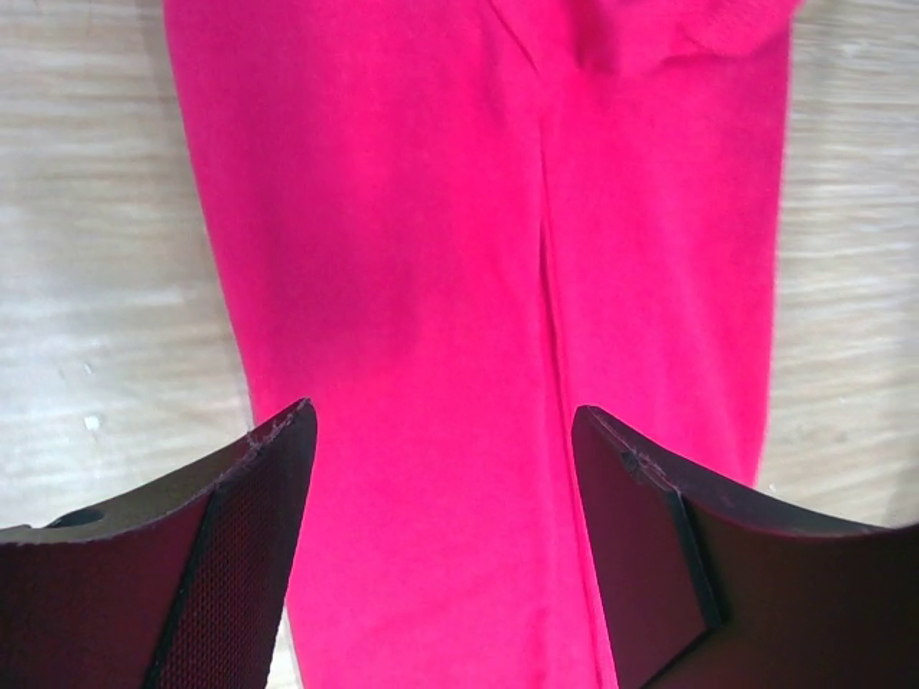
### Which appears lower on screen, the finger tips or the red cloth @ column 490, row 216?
In the camera image, the finger tips appear lower than the red cloth @ column 490, row 216.

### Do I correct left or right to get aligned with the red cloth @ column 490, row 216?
Confirmed: right.

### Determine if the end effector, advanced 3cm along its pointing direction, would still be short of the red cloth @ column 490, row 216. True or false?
True

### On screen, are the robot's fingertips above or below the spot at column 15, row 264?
The robot's fingertips appear below the spot at column 15, row 264 in the photo.

